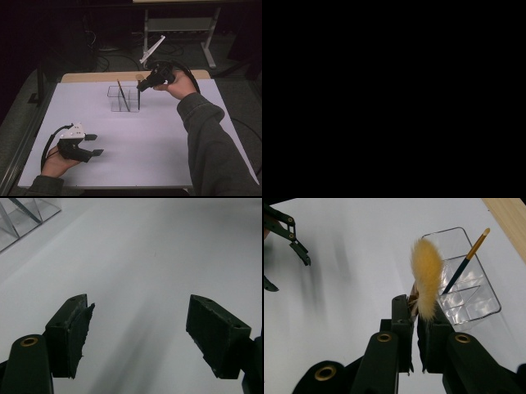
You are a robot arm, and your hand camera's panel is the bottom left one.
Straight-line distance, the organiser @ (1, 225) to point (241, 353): 258mm.
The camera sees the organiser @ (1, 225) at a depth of 202mm.
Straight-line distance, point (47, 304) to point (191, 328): 150mm.
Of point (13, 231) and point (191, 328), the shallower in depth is point (191, 328).
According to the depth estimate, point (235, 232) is 278mm from the camera.
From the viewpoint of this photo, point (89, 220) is 264mm away.
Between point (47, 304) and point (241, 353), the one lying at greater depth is point (47, 304).
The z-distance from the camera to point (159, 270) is 223mm.
